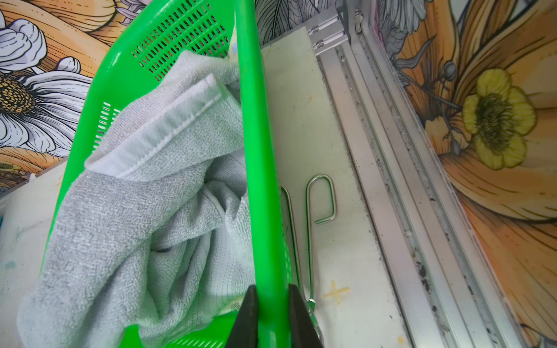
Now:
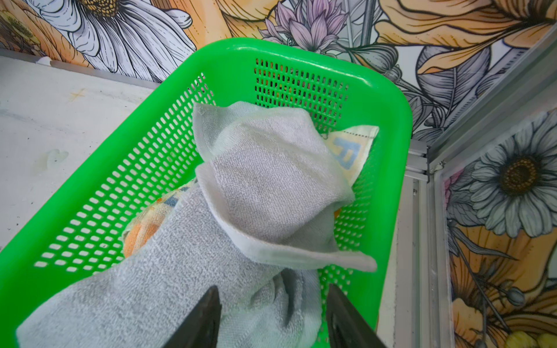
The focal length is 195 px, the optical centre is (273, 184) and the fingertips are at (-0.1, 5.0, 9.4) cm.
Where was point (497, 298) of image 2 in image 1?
[443, 88]
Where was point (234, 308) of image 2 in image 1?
[148, 228]
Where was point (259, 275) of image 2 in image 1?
[165, 190]
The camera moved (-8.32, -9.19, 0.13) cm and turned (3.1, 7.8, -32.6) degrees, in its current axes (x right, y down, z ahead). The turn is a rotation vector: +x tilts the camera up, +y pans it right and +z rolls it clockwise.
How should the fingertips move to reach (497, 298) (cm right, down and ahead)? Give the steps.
In image 1: (443, 88)
Lens distortion: small, but non-square pixels can throw off triangulation
Estimated depth ≈ 19.8 cm
Right of the camera ≈ 22.9 cm
Down from the camera ≈ 10.8 cm
From the fingertips = (right, down, depth) - fingertips = (22.9, 10.8, 19.8) - (-0.1, 5.0, 9.4) = (23.0, 5.8, 10.4) cm
Is that point where the fingertips would close? no
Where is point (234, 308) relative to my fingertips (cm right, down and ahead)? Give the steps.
In image 1: (148, 228)
Lens distortion: small
With the camera's turn undone = (148, 228) rotated by (-3.1, -7.8, 32.6) degrees = (99, 153)
Shift in y = 153 - 308 = -155 px
Pixels from centre = 153 - 184 = -31 px
Depth = (focal length · move down - pixels from centre · move ahead) / shift = (195 · (-9.19) - (-31) · 0.13) / (-155) = (-1792.05 - (-4.03)) / (-155) = -1788.02 / (-155) = 11.5 cm
Right of the camera ≈ -2.3 cm
Down from the camera ≈ 6.8 cm
From the fingertips = (right, down, depth) - fingertips = (-2.3, 6.8, 11.5) - (-0.1, 5.0, 9.4) = (-2.2, 1.8, 2.1) cm
Is that point where the fingertips would close? no
